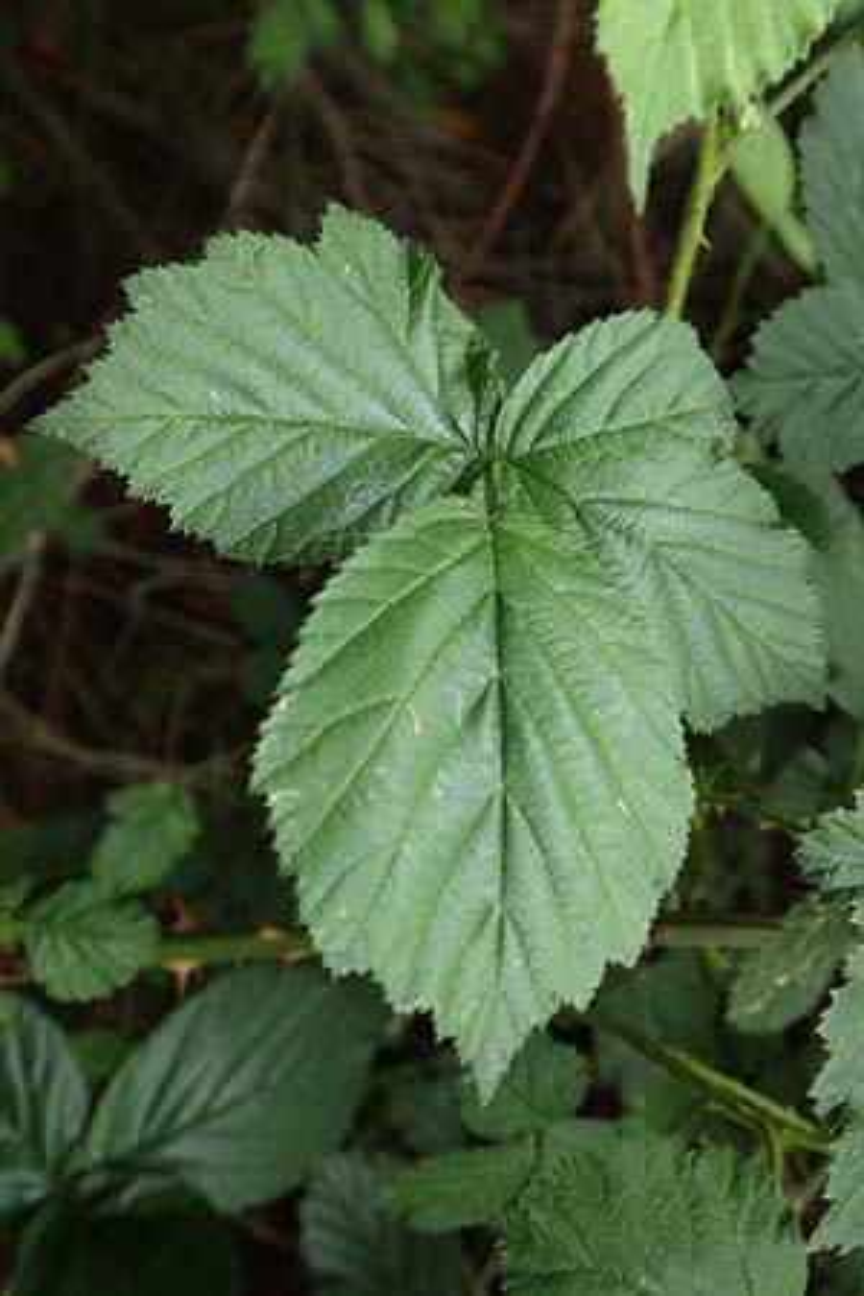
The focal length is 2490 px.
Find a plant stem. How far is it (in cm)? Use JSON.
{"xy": [718, 1090], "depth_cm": 42.6}
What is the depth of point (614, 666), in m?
0.337
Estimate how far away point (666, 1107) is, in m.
0.446
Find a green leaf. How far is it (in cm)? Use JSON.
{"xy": [476, 773], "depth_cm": 33.2}
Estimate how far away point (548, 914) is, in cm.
33.2
